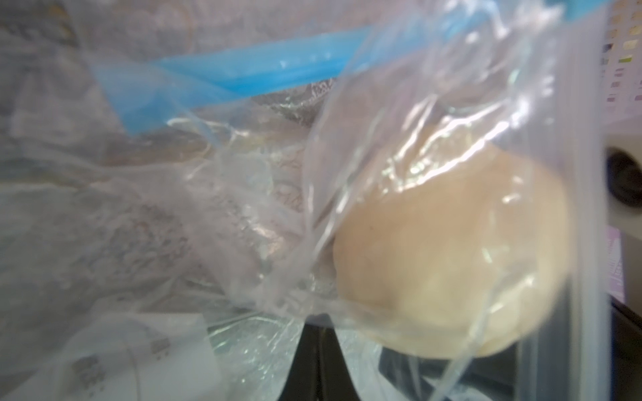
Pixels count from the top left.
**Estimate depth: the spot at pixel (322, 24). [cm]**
8.1cm

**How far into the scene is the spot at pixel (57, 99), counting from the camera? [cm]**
5.0cm

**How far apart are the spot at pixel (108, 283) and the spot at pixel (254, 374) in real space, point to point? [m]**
0.071m

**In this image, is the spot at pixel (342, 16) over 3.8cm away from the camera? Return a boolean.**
true

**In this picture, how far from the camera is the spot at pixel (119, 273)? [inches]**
2.5in

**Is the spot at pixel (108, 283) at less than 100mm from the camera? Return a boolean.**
true

